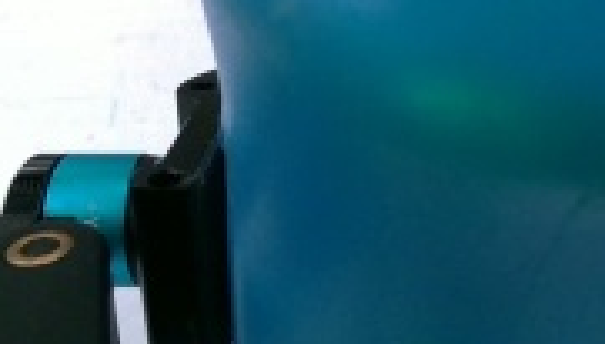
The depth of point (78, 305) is 6.6 cm.
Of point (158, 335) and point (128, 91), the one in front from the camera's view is point (158, 335).
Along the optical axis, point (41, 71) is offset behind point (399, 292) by 23.6 cm.
